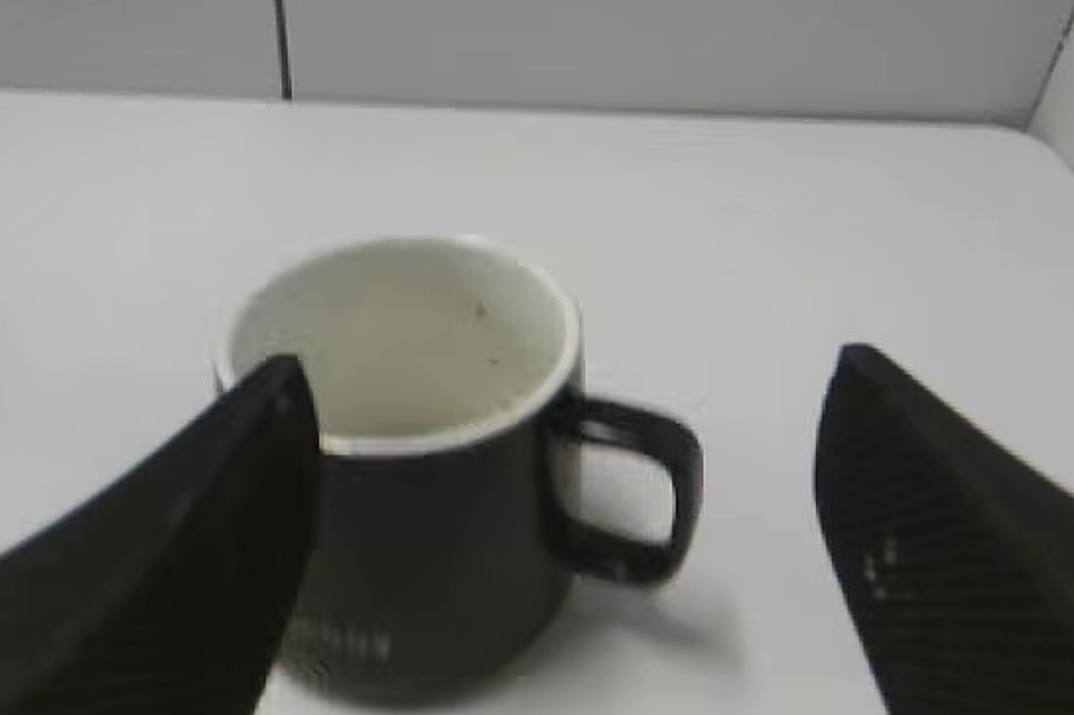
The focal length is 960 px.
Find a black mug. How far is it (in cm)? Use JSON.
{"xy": [414, 463], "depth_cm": 18.8}
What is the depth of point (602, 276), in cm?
38.4
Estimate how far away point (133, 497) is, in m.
0.09
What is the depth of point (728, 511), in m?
0.29
